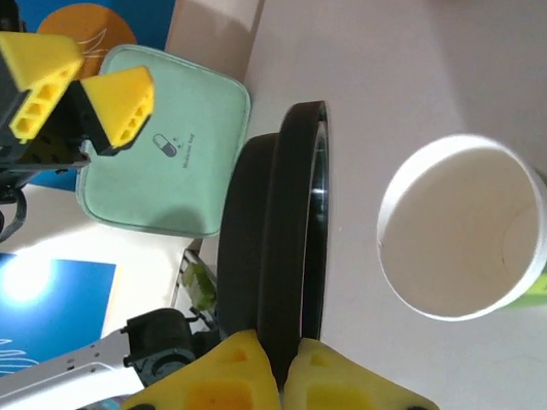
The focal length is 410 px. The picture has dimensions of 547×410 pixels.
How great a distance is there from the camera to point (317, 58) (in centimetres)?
51.9

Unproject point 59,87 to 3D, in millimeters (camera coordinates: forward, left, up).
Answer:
(231, 122, 67)

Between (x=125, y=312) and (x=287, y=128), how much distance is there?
2.567 feet

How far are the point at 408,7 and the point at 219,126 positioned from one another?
1.070 ft

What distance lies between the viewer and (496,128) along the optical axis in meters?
0.293

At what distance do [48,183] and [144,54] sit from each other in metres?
0.286

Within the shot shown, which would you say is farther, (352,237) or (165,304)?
(165,304)

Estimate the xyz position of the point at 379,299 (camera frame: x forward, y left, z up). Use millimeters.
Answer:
(358, -95, -84)

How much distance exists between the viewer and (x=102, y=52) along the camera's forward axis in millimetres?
663

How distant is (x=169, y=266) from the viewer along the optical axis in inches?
31.91

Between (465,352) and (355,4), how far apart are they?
38.5 cm

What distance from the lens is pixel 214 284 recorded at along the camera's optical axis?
0.669m

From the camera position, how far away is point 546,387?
0.235m

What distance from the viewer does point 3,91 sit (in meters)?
0.217

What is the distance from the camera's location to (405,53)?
0.386 m

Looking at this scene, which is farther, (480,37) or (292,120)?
(480,37)

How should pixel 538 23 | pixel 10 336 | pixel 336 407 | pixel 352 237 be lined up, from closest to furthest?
pixel 336 407, pixel 538 23, pixel 352 237, pixel 10 336

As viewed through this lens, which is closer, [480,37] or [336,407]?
[336,407]

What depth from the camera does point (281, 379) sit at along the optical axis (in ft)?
0.252

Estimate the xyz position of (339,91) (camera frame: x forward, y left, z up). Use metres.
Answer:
(0.465, -0.075, 0.130)

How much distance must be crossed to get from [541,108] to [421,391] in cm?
22.1

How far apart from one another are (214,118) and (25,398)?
429 millimetres

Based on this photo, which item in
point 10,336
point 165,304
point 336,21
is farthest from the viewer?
point 165,304
